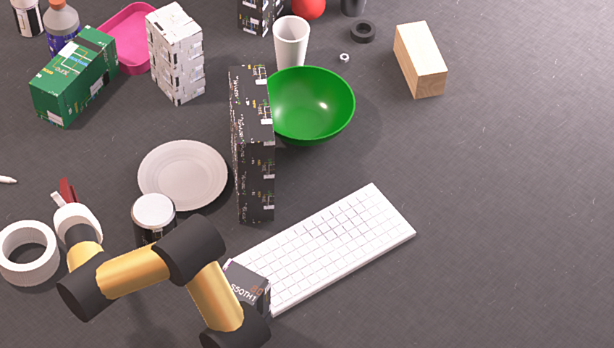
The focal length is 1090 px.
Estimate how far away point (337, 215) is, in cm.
192.3
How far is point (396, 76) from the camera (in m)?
2.152
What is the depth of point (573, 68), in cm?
218.1
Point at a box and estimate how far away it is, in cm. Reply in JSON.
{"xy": [176, 53], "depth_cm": 197.6}
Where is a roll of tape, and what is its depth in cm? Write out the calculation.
Location: (363, 26)
Opposite edges: (350, 31), (375, 31)
Apparent size = 375 - 350 = 25 px
True size: about 5.0 cm
Depth = focal length * true size / apparent size = 1090 * 5.0 / 25 = 218.0 cm
